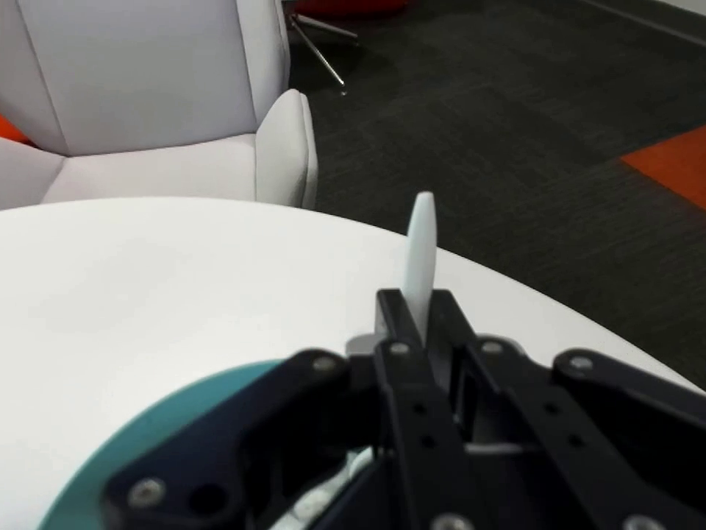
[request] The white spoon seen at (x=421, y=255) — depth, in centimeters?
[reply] approx. 17.8cm
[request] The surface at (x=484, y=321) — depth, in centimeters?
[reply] approx. 31.7cm
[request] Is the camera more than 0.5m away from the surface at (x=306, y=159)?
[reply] yep
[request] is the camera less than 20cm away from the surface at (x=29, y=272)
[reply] nope
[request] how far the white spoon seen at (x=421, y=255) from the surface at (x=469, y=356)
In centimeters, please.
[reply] approx. 5.4cm
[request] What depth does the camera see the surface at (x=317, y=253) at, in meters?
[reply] approx. 0.364m
